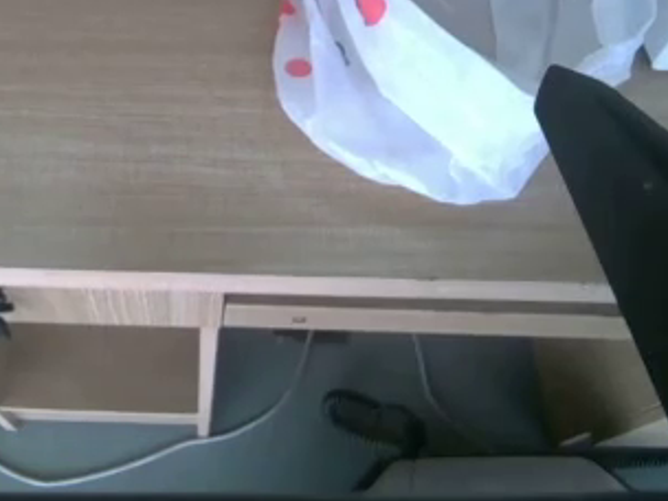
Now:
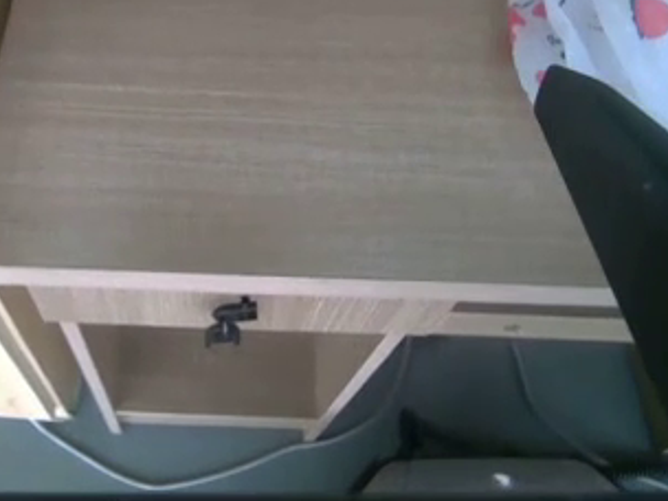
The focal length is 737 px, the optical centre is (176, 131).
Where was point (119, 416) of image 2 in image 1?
[5, 412]
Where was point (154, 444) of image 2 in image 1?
[49, 440]
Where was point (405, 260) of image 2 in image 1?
[136, 249]
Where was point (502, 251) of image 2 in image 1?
[235, 239]
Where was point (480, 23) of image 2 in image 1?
[263, 13]
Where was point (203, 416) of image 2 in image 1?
[88, 411]
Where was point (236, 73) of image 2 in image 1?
[6, 66]
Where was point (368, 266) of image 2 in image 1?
[97, 256]
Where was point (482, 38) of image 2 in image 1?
[262, 28]
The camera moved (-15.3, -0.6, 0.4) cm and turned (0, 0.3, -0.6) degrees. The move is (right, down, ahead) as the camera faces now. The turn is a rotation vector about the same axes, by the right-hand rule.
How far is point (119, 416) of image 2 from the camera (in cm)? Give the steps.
Same point in image 1: (5, 412)
Lens distortion: small
Corrected for the turn = (5, 412) rotated by (0, -0.3, 0.6) degrees = (-2, 411)
Shift in x = -2 - 119 = -121 px
Pixels from centre = -2 - 176 = -178 px
Depth = (focal length * move right - pixels from centre * move ahead) / shift = (737 * (-15.3) - (-178) * 0.4) / (-121) = (-11276.1 - (-71.2)) / (-121) = -11204.9 / (-121) = 92.6 cm
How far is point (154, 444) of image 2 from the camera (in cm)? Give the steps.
Same point in image 1: (49, 440)
Lens distortion: small
Corrected for the turn = (49, 440) rotated by (0, -0.3, 0.6) degrees = (42, 439)
Shift in x = 42 - 154 = -112 px
Pixels from centre = 42 - 176 = -134 px
Depth = (focal length * move right - pixels from centre * move ahead) / shift = (737 * (-15.3) - (-134) * 0.4) / (-112) = (-11276.1 - (-53.6)) / (-112) = -11222.5 / (-112) = 100.2 cm
